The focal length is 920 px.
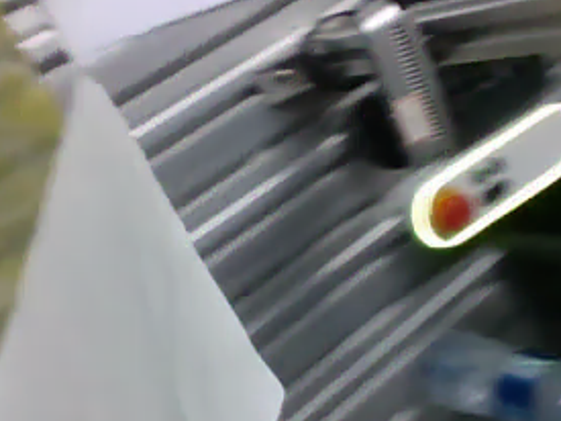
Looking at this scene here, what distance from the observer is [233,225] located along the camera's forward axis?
621 millimetres

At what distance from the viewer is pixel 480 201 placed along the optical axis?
683mm

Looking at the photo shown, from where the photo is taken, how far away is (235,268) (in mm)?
623

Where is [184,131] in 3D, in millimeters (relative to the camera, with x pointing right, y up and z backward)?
(-62, 51, -600)

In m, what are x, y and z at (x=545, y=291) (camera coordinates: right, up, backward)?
(0.220, -0.067, -0.763)

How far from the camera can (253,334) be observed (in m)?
0.633

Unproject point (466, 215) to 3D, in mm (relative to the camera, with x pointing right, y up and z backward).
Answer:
(135, -4, -668)

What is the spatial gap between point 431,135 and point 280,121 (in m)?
0.186

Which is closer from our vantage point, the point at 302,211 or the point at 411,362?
the point at 302,211

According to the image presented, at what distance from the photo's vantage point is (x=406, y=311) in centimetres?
69.8

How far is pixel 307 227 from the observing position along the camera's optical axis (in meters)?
0.649

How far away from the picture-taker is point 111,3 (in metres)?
0.570

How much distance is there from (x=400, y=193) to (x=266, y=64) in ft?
0.478

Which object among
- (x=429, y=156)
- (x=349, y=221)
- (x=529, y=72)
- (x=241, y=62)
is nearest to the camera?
(x=429, y=156)

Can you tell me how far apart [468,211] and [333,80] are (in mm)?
146

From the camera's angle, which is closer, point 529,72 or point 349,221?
point 349,221

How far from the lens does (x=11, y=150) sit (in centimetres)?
54.6

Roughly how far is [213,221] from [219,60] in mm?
107

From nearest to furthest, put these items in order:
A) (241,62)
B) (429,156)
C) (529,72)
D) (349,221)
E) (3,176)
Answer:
(429,156) < (3,176) < (241,62) < (349,221) < (529,72)

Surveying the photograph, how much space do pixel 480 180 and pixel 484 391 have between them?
153 millimetres

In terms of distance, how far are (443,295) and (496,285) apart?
0.181ft

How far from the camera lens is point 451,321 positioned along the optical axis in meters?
0.720

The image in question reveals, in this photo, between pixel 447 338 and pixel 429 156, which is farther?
pixel 447 338
